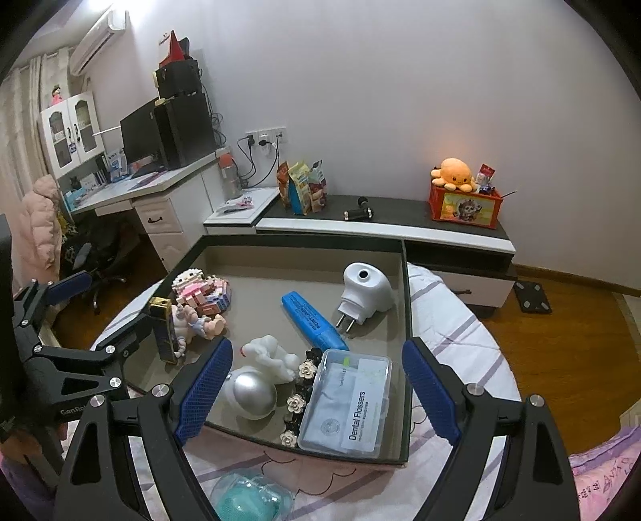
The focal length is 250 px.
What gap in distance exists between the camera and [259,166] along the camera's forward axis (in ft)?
4.185

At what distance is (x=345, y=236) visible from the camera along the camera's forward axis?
0.295 metres

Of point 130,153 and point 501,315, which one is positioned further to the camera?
point 130,153

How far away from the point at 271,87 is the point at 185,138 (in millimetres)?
499

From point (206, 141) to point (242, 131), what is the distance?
0.689ft

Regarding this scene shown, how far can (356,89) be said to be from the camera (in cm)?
89.5

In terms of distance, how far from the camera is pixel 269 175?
1.304 meters

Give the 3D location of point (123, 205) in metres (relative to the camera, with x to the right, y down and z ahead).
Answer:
(-1.031, -0.374, 0.994)

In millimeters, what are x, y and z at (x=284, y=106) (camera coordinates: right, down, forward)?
(-156, -848, 1025)

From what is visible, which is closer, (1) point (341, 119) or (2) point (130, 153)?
(1) point (341, 119)

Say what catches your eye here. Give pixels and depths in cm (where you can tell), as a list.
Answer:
- dark tray (398, 307)
- flosser case (349, 405): 16.4 cm

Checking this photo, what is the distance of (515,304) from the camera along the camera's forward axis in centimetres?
104.3

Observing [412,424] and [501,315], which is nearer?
[412,424]

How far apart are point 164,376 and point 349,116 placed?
1205 mm

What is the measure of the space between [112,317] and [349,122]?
194.0cm

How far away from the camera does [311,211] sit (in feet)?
3.741

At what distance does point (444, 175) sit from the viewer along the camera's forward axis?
887 mm

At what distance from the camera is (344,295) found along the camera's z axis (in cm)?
24.5
